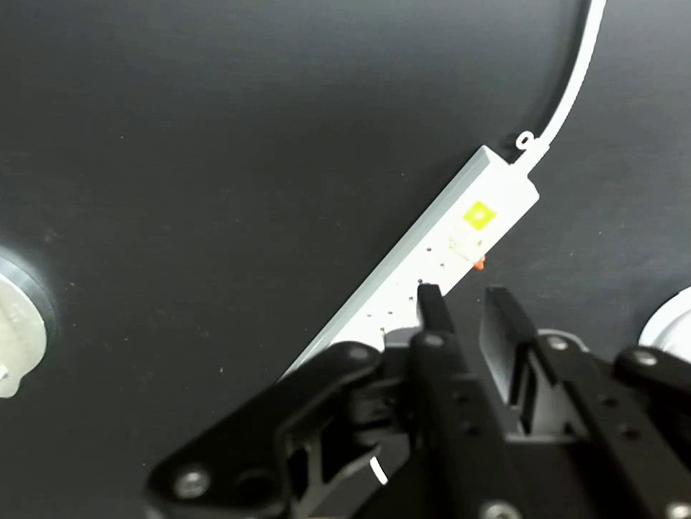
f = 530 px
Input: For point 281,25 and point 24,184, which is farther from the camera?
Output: point 24,184
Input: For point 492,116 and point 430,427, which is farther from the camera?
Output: point 492,116
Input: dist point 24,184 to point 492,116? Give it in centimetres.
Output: 37.7 centimeters
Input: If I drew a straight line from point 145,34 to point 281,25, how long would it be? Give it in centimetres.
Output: 9.6 centimeters
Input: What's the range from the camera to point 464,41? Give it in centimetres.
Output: 37.2 centimeters
